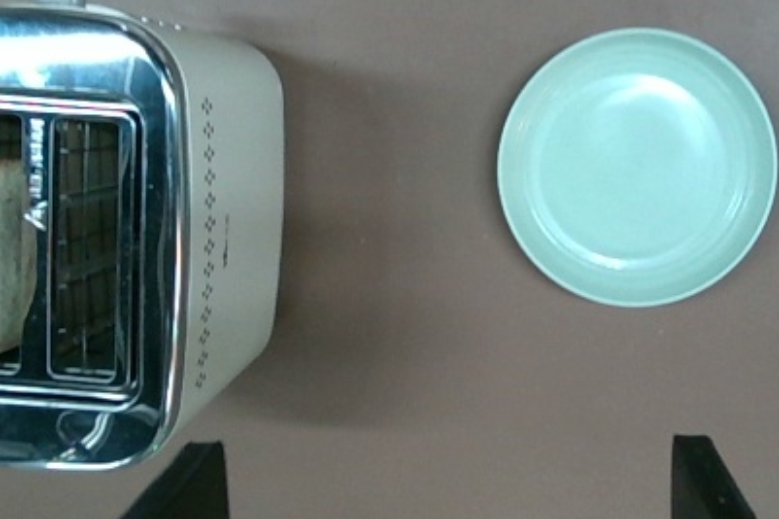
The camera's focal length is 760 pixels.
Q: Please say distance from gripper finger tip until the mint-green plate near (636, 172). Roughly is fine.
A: About 16 inches
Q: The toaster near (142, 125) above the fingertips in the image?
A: Yes
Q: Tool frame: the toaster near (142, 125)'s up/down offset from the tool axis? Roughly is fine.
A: 3 inches up
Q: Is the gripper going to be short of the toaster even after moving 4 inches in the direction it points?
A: Yes
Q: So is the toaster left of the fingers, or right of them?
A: Left
